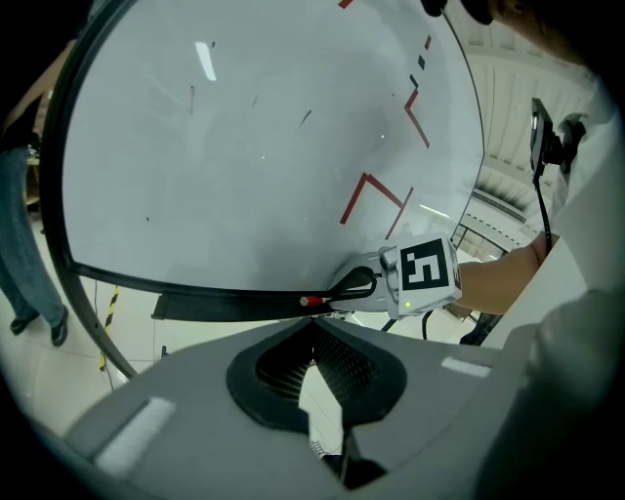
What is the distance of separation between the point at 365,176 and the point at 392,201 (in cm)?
9.1

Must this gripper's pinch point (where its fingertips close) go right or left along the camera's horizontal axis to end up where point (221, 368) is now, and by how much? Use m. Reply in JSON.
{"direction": "left", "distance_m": 0.044}

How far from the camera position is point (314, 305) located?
24.1cm

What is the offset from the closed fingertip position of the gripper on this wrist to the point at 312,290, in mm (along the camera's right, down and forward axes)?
(-8, 26, 159)

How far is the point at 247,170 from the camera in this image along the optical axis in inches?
5.06

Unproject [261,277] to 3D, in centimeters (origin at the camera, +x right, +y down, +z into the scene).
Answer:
(-7.3, 4.2, 20.0)

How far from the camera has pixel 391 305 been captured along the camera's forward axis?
17.7 cm

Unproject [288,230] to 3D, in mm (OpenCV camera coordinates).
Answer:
(-31, -22, 184)

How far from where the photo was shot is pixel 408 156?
21.4cm

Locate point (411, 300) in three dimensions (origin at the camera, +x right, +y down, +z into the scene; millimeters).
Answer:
(107, 56, 137)

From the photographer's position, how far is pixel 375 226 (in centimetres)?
26.1

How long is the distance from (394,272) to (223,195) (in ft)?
0.721

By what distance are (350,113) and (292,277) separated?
24.0 cm

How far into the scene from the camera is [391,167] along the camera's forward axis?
20.8 cm

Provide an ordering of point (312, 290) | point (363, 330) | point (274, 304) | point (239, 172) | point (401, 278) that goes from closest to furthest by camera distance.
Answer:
point (363, 330)
point (239, 172)
point (401, 278)
point (274, 304)
point (312, 290)

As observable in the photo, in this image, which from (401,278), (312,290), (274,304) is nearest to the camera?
(401,278)

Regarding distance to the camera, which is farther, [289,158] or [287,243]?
[287,243]

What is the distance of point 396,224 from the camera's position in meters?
0.293

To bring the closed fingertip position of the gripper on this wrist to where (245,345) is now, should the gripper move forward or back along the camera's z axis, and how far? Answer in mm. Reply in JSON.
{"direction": "back", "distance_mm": 49}

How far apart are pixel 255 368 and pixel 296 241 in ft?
0.532

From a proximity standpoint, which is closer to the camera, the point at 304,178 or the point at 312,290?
the point at 304,178

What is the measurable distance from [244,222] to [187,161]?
0.083 meters

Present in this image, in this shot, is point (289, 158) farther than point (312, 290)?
No

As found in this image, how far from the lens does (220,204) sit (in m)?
0.132

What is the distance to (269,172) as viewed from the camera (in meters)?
0.139

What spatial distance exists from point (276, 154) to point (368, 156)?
0.422 ft

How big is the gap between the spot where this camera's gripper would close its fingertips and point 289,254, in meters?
0.111
